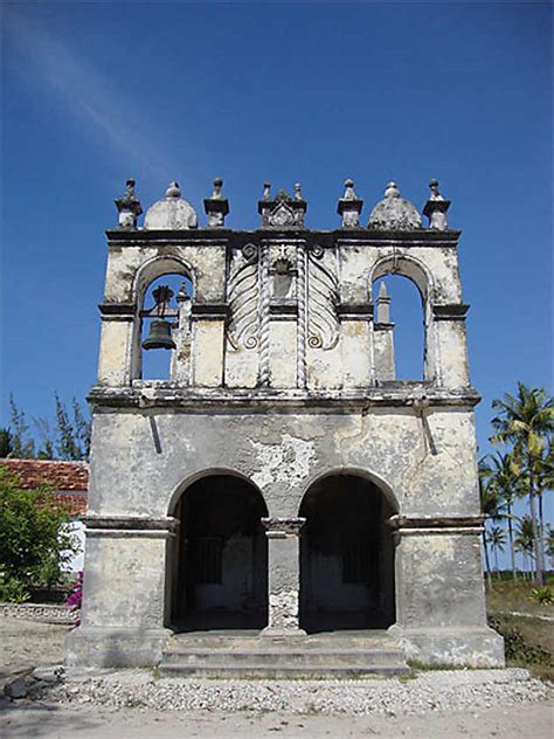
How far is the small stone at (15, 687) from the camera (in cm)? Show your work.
Edges: (2, 688), (28, 688)
Actual span ≈ 29.3 cm
Span in pixels = 28 - 2 = 26 px
Focal length ≈ 700 px
Distance = focal length · actual span / span in pixels = 700 · 29.3 / 26 = 788.8 cm
